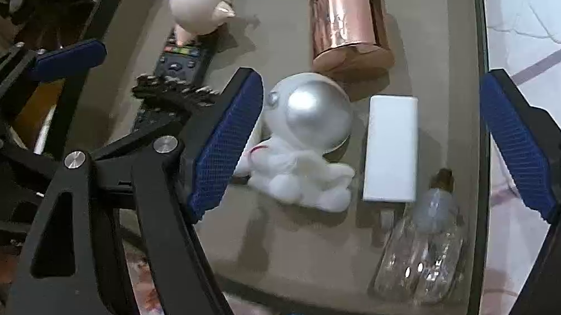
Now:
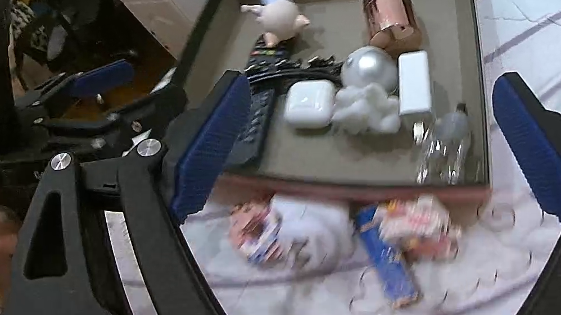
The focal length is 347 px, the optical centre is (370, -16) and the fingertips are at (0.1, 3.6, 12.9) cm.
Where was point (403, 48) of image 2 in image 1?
[366, 69]
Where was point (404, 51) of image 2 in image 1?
[369, 82]
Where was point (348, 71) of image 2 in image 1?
[272, 112]
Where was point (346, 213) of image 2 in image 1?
[274, 311]
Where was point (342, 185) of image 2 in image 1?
[261, 293]
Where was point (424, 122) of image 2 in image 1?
[397, 209]
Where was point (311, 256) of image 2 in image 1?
out of view
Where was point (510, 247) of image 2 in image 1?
out of view
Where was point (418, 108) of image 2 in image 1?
[392, 198]
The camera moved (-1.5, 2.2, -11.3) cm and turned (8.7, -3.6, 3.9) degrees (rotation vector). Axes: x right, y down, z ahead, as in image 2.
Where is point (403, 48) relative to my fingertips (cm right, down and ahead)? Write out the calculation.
Same point in image 1: (366, 69)
Lens distortion: small
With the camera's turn undone = (366, 69) rotated by (-8.7, 3.6, -3.9) degrees = (396, 127)
Disparity in y = 127 − 48 = 79 px
Pixels from centre = 127 − (-16) = 143 px
Depth = (focal length × move down − pixels from centre × move ahead) / disparity = (347 × 2.2 − 143 × (-11.3)) / 79 = (763.4 − (-1615.9)) / 79 = 2379.3 / 79 = 30.1 cm
Right of the camera = (x − centre x) × depth / focal length = (403 − 370) × 30.1 / 347 = 2.9 cm
Down from the camera = (y − centre y) × depth / focal length = (48 − (-16)) × 30.1 / 347 = 5.6 cm
Offset = (right, down, depth) − fingertips = (2.9, 5.6, 30.1) − (0.1, 3.6, 12.9) = (2.8, 2.0, 17.2) cm
Between the fingers? no
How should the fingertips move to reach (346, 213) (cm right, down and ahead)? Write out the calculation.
Same point in image 1: (274, 311)
Lens distortion: too large to triangulate
Depth by eye ≈ 19.3 cm
Right of the camera ≈ -1.5 cm
Down from the camera ≈ 15.1 cm
Offset = (right, down, depth) − fingertips = (-1.5, 15.1, 19.3) − (0.1, 3.6, 12.9) = (-1.6, 11.5, 6.4) cm
Between the fingers? no
